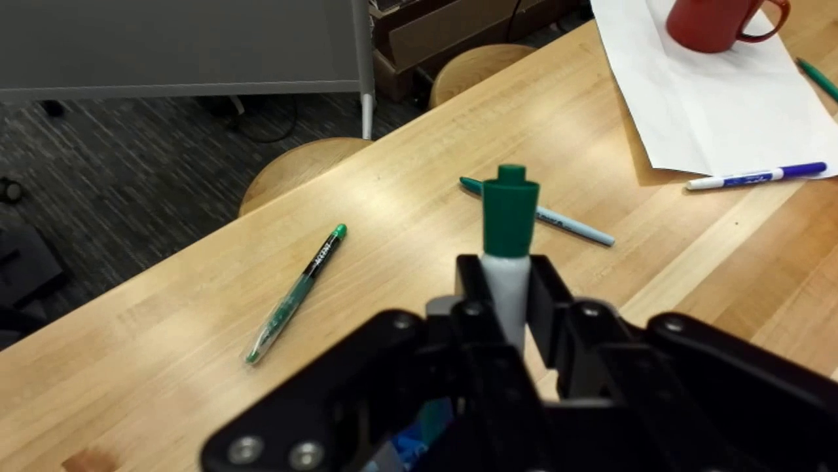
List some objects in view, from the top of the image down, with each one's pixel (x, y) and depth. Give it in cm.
- cardboard box: [425, 34], 178.7 cm
- gray whiteboard: [50, 49], 129.1 cm
- round wooden stool: [469, 68], 105.8 cm
- white paper sheet: [746, 107], 50.6 cm
- round wooden stool: [296, 166], 89.2 cm
- blue and white marker: [780, 173], 45.0 cm
- gray pen with green cap: [473, 185], 44.1 cm
- green highlighter pen: [282, 313], 37.3 cm

